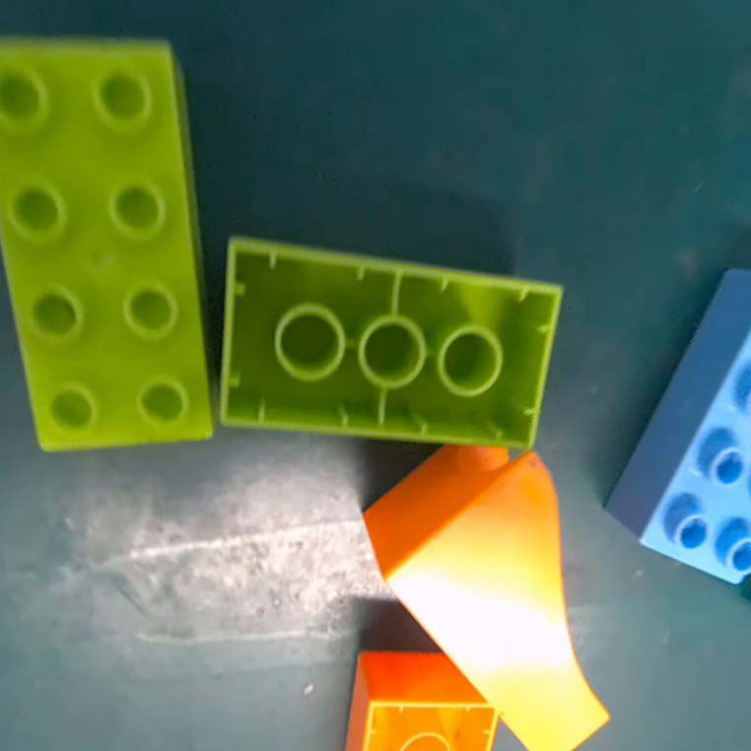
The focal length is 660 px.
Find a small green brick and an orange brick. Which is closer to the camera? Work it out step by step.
Small green brick: at (79, 106), depth ~ 11.0 cm
Orange brick: at (421, 735), depth ~ 15.9 cm
Depths: 11.0 < 15.9
Closer to the camera: small green brick
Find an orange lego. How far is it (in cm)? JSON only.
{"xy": [466, 525], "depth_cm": 13.5}
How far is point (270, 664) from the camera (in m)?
0.170
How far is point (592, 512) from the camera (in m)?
0.175
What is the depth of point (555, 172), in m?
0.148
